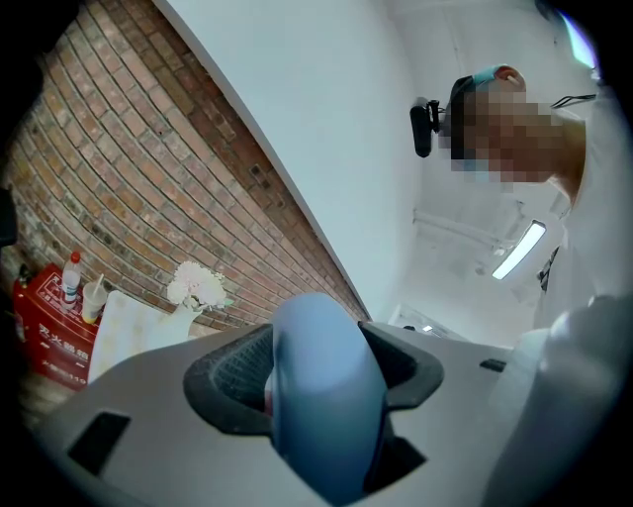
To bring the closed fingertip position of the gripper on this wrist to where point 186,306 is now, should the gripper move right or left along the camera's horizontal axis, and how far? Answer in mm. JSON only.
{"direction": "left", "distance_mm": 314}

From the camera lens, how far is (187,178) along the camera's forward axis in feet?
1.41

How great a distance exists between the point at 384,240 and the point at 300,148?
1.23 metres

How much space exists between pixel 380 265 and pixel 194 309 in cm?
170.7

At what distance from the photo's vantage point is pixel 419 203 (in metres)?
2.02

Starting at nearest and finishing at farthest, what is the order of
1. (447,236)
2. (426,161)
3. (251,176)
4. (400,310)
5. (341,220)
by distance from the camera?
(251,176) < (341,220) < (426,161) < (447,236) < (400,310)

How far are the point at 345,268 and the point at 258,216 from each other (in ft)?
2.39

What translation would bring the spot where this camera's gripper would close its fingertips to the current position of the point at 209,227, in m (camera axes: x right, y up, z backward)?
(-0.471, 0.163, -0.447)

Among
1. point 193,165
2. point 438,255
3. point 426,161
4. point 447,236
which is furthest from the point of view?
point 438,255

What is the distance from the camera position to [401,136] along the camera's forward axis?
3.247ft

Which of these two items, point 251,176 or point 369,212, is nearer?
point 251,176

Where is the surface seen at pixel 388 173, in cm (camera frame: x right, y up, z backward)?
(56.7, 63.0, -104.6)

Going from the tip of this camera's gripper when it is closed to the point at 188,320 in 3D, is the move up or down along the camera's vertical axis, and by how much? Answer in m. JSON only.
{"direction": "down", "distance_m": 0.125}

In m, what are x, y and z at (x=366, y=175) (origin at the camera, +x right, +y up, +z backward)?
(0.317, 0.494, -0.871)

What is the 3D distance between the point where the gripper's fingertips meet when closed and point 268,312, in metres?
1.01

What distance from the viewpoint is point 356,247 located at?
1.12m

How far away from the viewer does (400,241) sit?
1861 mm

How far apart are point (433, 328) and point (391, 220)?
3.32m

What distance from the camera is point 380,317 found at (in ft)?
9.75

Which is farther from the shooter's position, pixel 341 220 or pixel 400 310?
pixel 400 310

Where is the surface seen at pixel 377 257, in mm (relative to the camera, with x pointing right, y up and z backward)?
(627, -55, -1489)

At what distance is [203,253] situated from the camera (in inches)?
22.70

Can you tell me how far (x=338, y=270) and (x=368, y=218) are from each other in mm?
563

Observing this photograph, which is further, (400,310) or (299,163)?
(400,310)

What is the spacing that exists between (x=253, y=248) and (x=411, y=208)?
2.01 meters

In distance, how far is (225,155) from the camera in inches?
19.24

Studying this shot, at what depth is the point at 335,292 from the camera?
152.1 cm
